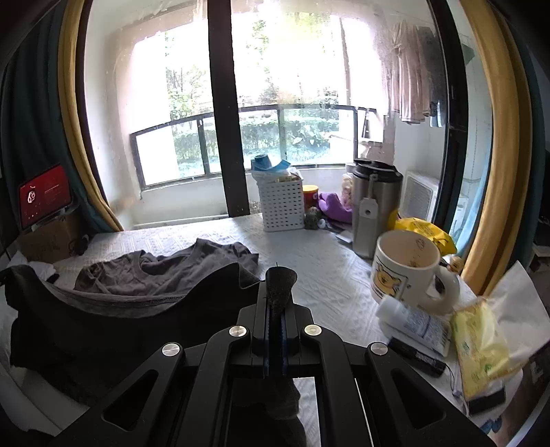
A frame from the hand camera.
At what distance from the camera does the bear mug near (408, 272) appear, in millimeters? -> 214 mm
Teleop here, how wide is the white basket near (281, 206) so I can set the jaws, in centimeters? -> 9.3 cm
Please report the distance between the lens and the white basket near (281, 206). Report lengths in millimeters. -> 453 mm
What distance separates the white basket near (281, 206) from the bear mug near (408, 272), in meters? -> 0.299 m
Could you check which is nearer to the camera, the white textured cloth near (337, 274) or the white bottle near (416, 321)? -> The white bottle
